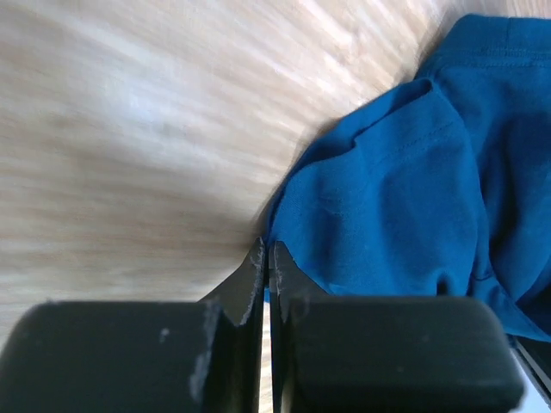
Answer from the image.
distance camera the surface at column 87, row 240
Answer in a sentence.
The camera is separated from the surface at column 87, row 240 by 10.0 cm.
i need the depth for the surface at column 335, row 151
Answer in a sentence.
The camera sees the surface at column 335, row 151 at a depth of 15.1 cm.
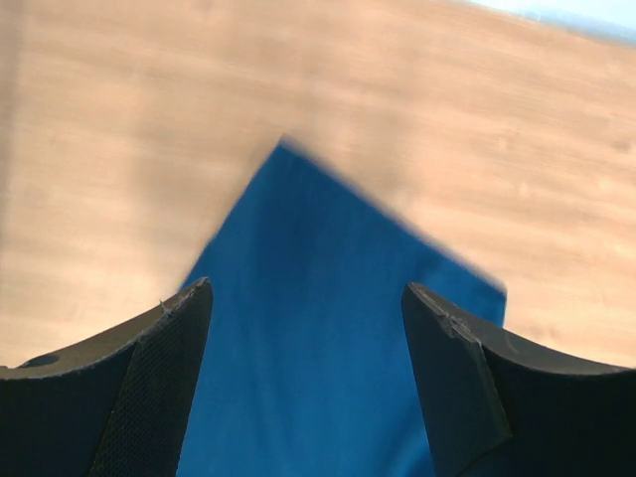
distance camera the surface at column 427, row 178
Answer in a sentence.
The camera is separated from the surface at column 427, row 178 by 20.8 cm.
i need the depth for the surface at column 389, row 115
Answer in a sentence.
The camera sees the surface at column 389, row 115 at a depth of 20.3 cm.
